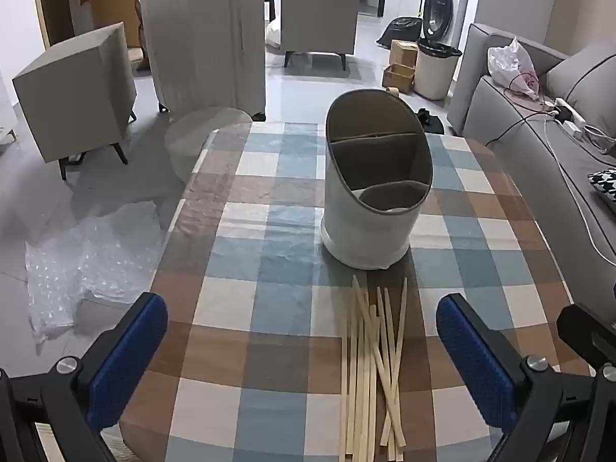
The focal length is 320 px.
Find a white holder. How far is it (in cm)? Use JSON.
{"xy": [370, 218], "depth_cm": 29.7}
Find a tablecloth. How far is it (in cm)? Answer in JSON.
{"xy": [250, 218], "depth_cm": 41.8}
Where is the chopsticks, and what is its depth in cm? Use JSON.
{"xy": [370, 377], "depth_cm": 27.1}
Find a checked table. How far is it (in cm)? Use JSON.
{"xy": [250, 188], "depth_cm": 46.0}
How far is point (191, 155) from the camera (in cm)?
79.6
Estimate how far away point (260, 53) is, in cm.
100.5
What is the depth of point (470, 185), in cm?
49.0
